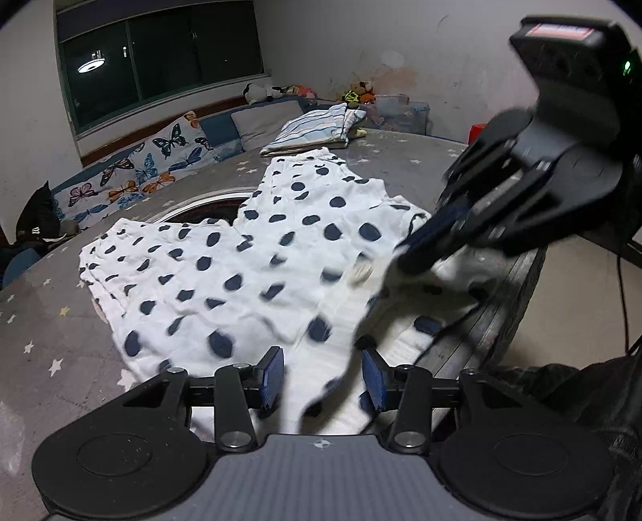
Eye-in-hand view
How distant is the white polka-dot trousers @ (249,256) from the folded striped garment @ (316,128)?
0.456 m

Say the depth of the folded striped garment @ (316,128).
0.617 m

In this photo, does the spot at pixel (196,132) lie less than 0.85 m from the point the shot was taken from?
nope

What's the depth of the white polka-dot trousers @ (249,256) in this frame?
0.296 m

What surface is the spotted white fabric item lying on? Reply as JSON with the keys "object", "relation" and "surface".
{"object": "spotted white fabric item", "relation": "on", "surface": "grey surface with a star pattern"}

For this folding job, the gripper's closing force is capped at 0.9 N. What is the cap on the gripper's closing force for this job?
The gripper's closing force is capped at 0.9 N.

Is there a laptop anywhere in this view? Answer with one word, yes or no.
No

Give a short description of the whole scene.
A gripper with black and blue fingers is in front of a white garment with dark spots, spread on a grey star-patterned surface, while another dark gripper reaches in from the right. Behind it are butterfly-print fabric, a grey cushion, a folded striped cloth and some colourful toys. A dark window is set into the pale wall at the upper left.

